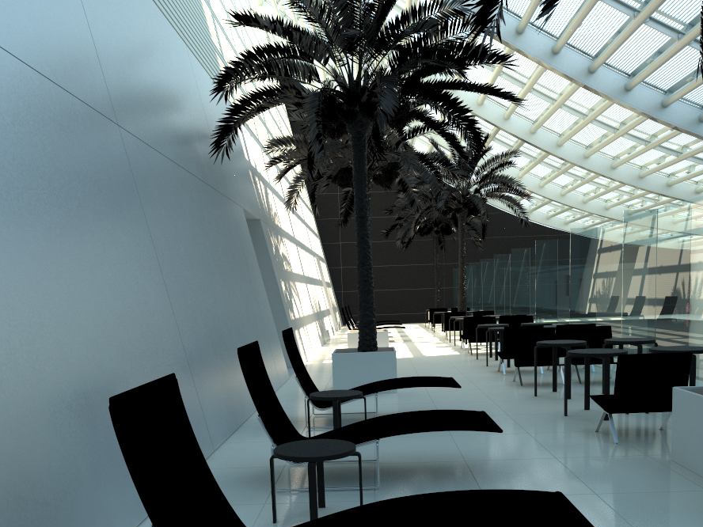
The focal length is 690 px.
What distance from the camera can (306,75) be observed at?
10.8 meters

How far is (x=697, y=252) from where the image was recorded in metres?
9.15

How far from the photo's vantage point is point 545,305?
16115 mm

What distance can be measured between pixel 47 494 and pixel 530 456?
4167mm

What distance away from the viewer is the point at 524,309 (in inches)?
745

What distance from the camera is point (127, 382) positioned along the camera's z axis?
5.14 metres

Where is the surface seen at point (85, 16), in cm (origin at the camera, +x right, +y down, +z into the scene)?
(-247, -225, 698)

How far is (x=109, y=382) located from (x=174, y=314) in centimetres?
208

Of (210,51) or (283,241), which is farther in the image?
(283,241)

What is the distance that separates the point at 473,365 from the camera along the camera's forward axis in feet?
46.0

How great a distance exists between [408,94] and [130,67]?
4507 millimetres

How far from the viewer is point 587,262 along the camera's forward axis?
13321 millimetres

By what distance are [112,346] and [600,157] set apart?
20.9 metres

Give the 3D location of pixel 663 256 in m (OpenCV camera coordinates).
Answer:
(4.59, -0.09, 10.22)

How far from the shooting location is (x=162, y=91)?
9348 millimetres

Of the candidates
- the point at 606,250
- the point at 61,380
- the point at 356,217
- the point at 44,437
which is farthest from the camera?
the point at 606,250

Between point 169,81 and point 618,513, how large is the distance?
806 cm

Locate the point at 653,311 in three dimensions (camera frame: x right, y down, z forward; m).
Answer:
(4.59, 0.72, 10.44)

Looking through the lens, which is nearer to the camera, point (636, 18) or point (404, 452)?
point (404, 452)

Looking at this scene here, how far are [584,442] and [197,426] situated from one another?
12.4 feet

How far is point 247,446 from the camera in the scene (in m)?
6.99

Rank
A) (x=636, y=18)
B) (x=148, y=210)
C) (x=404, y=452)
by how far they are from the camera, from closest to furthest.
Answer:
(x=404, y=452) < (x=148, y=210) < (x=636, y=18)
